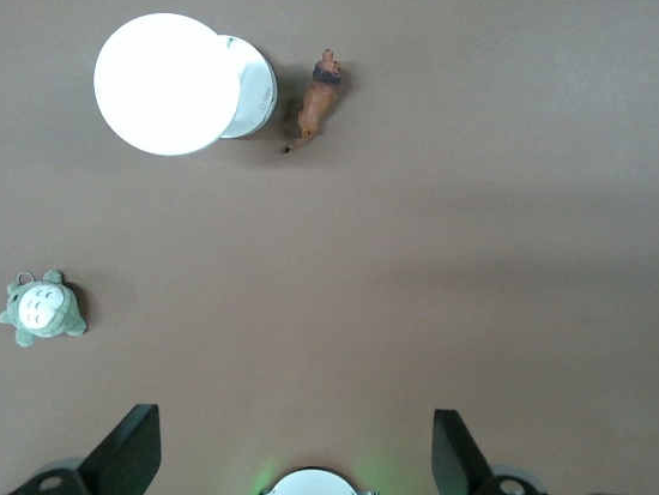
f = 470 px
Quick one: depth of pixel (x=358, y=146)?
Looks like 60.7 centimetres.
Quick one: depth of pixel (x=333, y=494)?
Looks like 70.8 centimetres.
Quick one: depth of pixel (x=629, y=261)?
Looks like 63.1 centimetres.
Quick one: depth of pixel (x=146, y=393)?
Looks like 70.7 centimetres.
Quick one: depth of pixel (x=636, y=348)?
Looks like 66.0 centimetres.
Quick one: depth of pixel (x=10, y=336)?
Looks like 68.9 centimetres.
